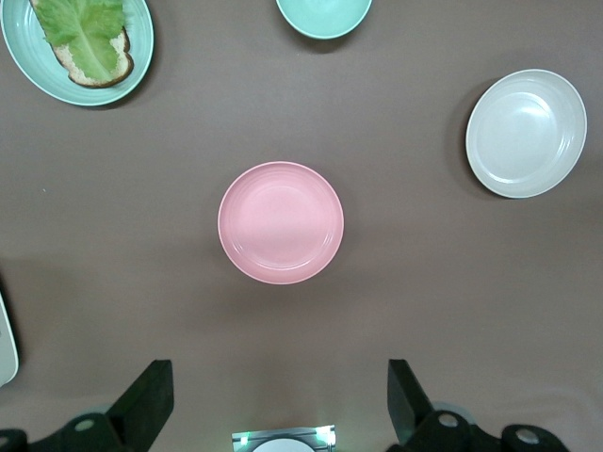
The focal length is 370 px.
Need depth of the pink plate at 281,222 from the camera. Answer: around 0.595m
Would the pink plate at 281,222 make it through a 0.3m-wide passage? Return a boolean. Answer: true
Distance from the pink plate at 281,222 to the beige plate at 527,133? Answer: around 0.423m
